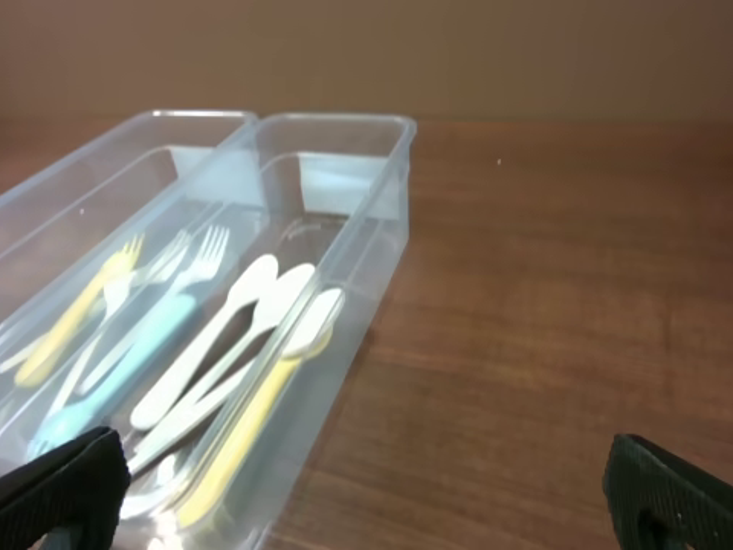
**For point (x=661, y=382) and the spot near (x=64, y=262), whose distance to the camera is larger?**
The spot near (x=64, y=262)

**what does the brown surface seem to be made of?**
wood

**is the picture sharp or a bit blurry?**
a bit blurry

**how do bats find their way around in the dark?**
many bats make high-pitched sounds and listen for the echoes.

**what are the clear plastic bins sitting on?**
a brown wooden surface

**How much distance separates the camera from the spot near (x=326, y=275)?**
249 millimeters

